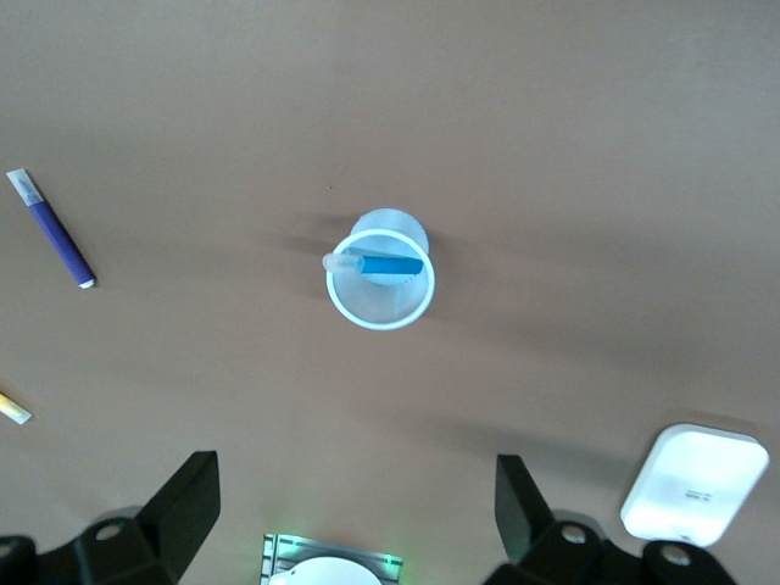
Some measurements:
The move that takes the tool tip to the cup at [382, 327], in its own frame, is 0.004 m right, 0.002 m up and 0.252 m forward.
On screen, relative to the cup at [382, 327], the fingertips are lower.
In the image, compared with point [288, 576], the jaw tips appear higher.
